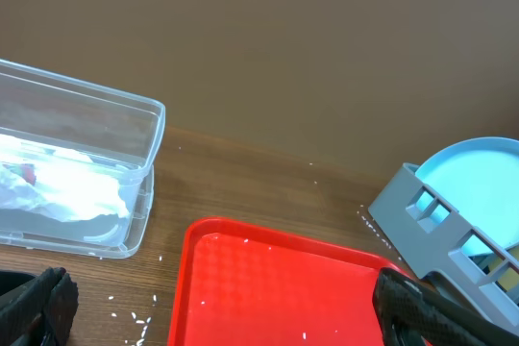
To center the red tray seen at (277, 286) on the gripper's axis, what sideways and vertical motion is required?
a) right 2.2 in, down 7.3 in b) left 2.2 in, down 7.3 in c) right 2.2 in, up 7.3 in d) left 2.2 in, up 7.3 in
a
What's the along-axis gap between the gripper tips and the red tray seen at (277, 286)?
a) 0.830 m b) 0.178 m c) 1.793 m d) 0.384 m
b
